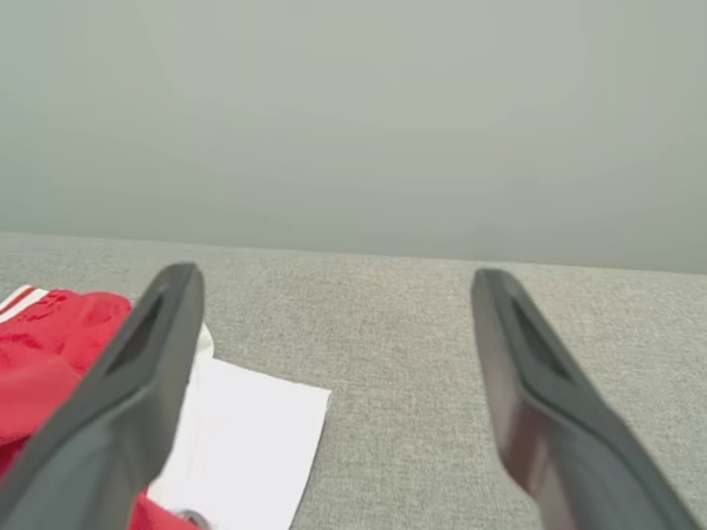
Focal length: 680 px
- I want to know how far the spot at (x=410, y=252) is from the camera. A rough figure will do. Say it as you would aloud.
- sixty-nine centimetres
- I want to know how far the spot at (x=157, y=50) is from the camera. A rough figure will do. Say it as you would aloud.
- sixty-one centimetres
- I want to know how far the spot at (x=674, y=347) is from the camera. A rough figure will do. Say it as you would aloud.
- thirty-nine centimetres
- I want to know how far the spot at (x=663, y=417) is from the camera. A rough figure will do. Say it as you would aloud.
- thirty-three centimetres
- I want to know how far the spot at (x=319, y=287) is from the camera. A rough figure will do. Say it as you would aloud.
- forty-three centimetres
